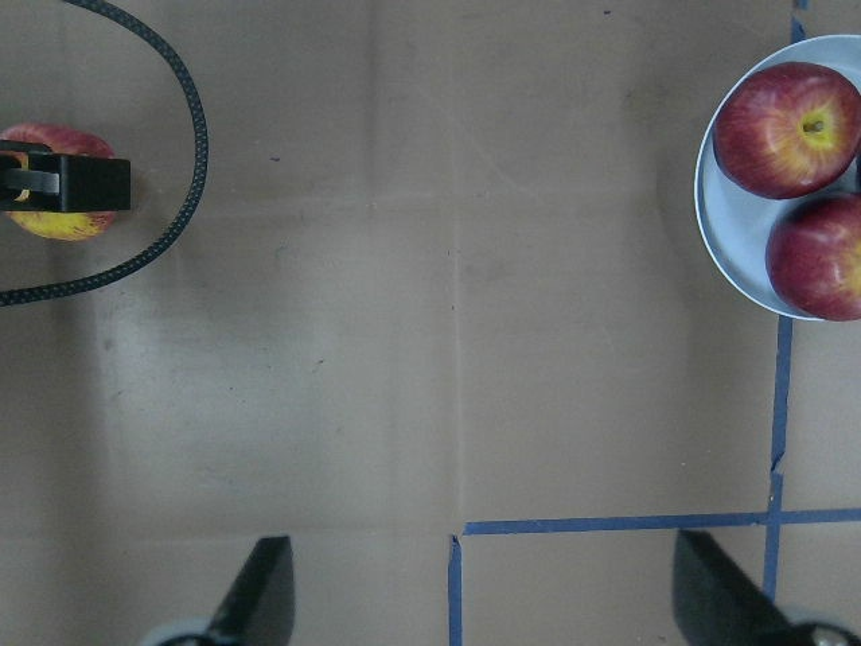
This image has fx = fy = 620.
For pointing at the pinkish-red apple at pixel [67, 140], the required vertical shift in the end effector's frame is up.
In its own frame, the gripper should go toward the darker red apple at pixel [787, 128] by 0.184 m to the right and 0.147 m up.
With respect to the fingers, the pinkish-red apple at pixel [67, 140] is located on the left.
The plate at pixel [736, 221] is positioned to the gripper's right.
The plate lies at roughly 0.417 m from the camera.
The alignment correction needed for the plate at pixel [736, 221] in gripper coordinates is 0.189 m to the right and 0.100 m up.
